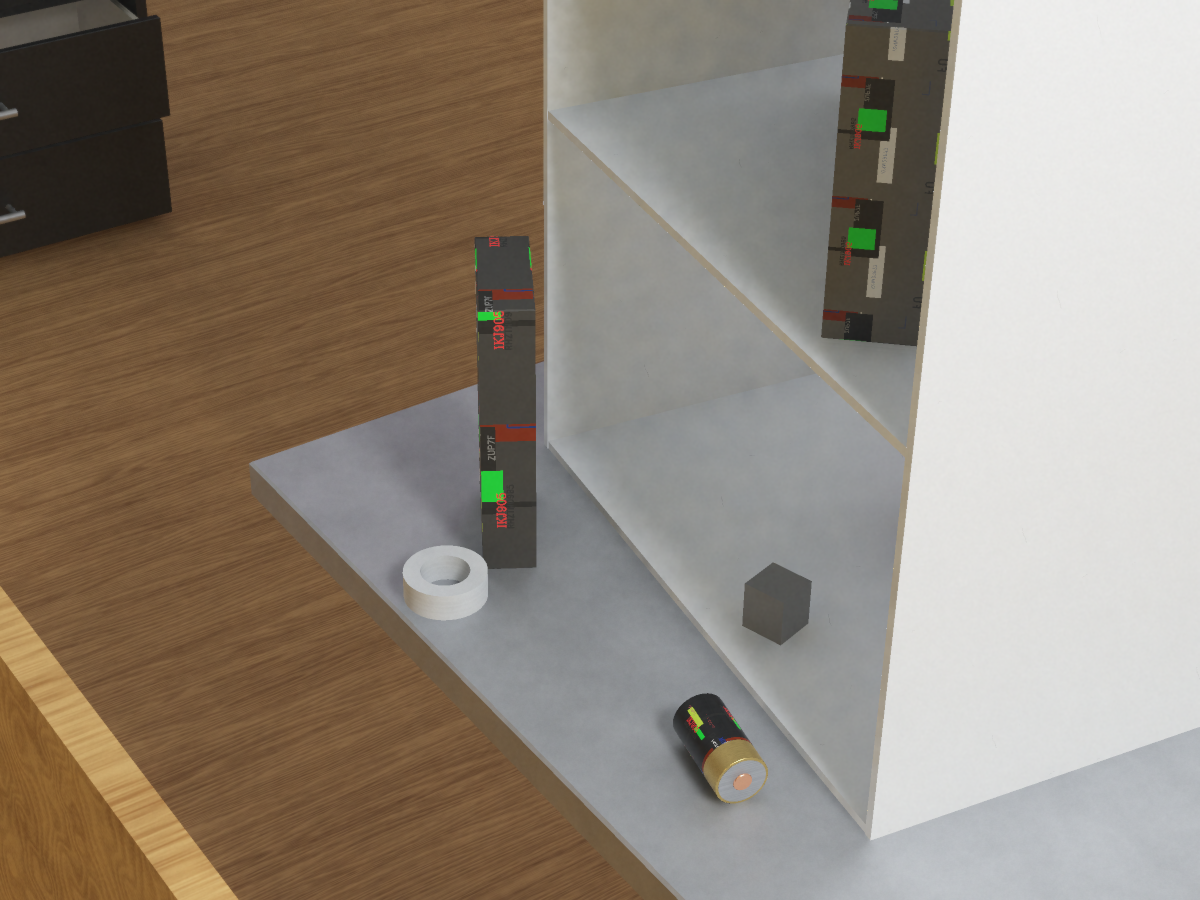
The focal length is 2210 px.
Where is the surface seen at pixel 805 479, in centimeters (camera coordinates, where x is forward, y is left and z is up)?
(152.4, -14.2, -2.0)

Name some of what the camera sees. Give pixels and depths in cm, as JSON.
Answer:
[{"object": "battery", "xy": [720, 748], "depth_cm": 125.4}, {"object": "block", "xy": [776, 603], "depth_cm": 135.8}]

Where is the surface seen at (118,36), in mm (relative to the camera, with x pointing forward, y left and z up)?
(2890, 629, 540)

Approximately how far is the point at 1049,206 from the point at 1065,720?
347 mm

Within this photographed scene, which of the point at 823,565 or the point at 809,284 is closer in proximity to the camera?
the point at 809,284

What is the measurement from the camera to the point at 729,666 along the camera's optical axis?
1.362 meters

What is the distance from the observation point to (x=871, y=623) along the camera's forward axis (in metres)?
1.392

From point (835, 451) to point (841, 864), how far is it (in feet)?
1.323

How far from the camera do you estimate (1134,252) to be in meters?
1.089

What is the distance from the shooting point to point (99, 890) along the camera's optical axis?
38.71 inches

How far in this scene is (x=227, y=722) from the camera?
2.224 m

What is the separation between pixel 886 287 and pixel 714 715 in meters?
0.277

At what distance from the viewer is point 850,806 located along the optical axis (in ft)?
4.109

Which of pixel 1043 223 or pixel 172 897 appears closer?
pixel 172 897

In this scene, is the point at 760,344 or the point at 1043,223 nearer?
the point at 1043,223

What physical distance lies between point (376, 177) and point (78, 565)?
0.983 meters

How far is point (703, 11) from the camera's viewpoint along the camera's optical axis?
1.432 m

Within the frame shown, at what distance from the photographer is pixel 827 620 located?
139.4cm
